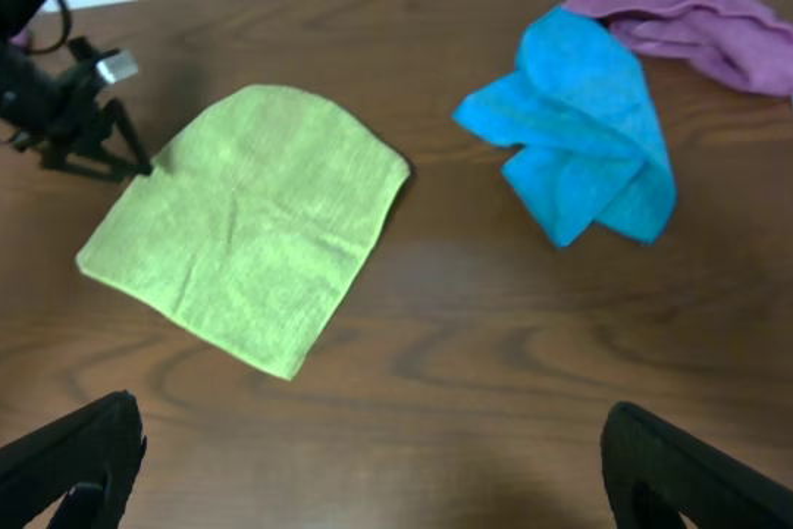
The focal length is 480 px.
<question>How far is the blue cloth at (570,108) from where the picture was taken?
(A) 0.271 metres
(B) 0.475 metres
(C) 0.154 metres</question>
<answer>(B) 0.475 metres</answer>
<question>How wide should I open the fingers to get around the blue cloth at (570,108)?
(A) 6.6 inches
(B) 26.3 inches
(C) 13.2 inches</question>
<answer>(A) 6.6 inches</answer>
